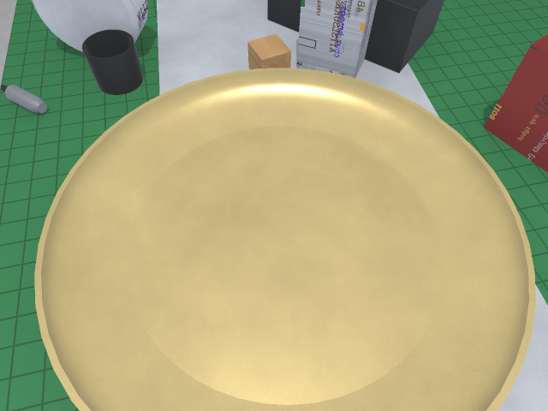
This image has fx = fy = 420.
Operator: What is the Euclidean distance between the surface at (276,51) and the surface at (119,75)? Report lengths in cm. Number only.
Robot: 12.5
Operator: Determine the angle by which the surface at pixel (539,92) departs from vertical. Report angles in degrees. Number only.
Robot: 0
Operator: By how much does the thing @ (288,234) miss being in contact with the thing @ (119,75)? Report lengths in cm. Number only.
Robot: 4.5
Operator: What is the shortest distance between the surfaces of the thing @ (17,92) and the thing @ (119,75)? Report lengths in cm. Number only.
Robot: 4.2
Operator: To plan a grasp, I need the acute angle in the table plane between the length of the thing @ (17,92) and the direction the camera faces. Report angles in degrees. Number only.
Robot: 60
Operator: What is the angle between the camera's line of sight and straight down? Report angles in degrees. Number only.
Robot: 35
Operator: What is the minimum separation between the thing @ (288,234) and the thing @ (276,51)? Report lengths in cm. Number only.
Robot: 0.8
